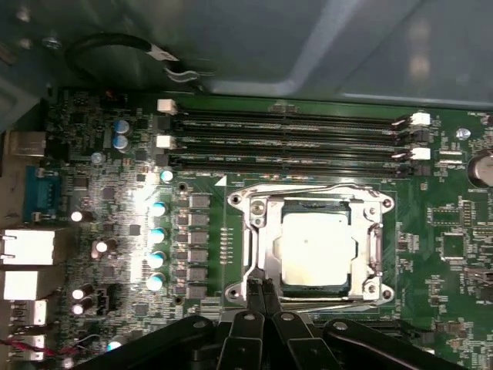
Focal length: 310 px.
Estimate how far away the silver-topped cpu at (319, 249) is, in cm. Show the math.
Real size ~ 4.7 cm
Edges: (278, 249), (355, 249)
Size in the image = 355 - 278 = 77 px
Distance from the camera = focal length * real size / size in the image = 310 * 4.7 / 77 = 18.9 cm
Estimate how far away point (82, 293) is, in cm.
16.6
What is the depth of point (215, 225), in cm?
18.5
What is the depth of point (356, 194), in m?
0.189
